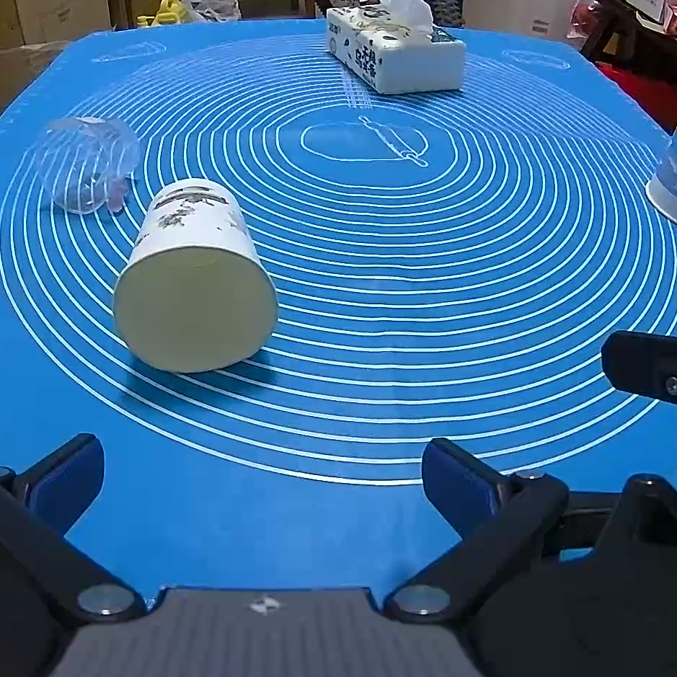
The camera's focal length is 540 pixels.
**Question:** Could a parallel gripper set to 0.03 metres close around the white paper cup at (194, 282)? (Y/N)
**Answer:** N.

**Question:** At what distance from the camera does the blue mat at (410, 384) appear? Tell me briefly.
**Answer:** 0.23 metres.

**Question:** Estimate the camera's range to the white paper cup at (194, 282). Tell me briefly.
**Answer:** Close to 0.20 metres.

